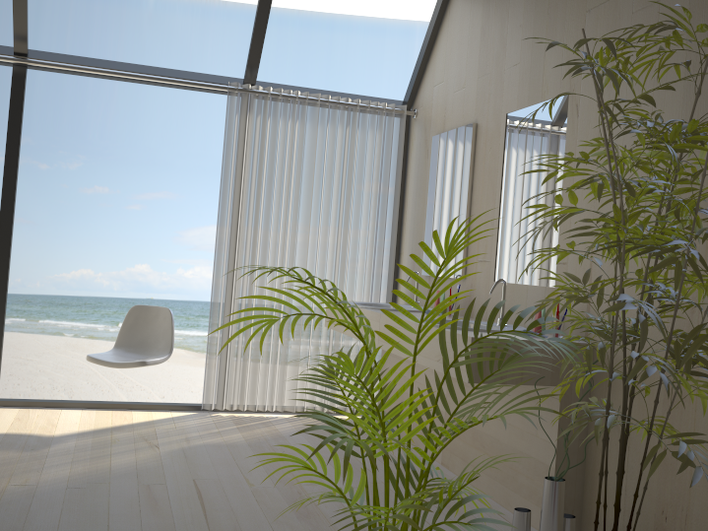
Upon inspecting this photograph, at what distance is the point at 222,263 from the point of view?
18.1 feet

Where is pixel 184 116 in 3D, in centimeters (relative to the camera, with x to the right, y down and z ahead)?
(-301, -265, 1560)

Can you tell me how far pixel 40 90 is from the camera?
15.0 meters

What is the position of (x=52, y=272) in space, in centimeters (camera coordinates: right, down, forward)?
(-513, 11, 1513)

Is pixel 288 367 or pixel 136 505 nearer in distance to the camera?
pixel 136 505

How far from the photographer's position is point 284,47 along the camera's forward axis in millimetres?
15793

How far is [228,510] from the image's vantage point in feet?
11.5

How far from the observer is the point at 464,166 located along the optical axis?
4.87 metres

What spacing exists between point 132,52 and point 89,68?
10674mm

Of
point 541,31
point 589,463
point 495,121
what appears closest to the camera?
point 589,463

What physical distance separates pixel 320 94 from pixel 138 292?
34.8 feet

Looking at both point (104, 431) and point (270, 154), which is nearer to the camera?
point (104, 431)

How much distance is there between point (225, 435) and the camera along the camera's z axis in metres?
4.94

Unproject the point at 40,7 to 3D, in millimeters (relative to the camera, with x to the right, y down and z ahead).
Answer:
(-5301, -4376, 14932)

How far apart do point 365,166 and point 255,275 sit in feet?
3.39

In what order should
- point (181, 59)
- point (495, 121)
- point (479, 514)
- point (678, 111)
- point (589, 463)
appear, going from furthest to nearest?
point (181, 59), point (495, 121), point (479, 514), point (589, 463), point (678, 111)

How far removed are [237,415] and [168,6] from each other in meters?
11.6

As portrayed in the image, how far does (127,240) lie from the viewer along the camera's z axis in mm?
15456

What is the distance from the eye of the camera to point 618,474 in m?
2.28

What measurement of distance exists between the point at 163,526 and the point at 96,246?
12694 mm

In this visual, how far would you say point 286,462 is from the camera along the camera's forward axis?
441 cm

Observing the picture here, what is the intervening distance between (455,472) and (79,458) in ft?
5.97

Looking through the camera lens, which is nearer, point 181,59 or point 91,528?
point 91,528
